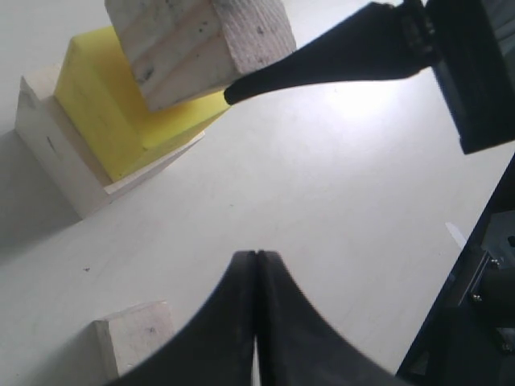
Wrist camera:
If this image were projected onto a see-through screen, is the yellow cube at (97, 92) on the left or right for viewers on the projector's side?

left

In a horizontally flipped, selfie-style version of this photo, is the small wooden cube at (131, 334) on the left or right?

right

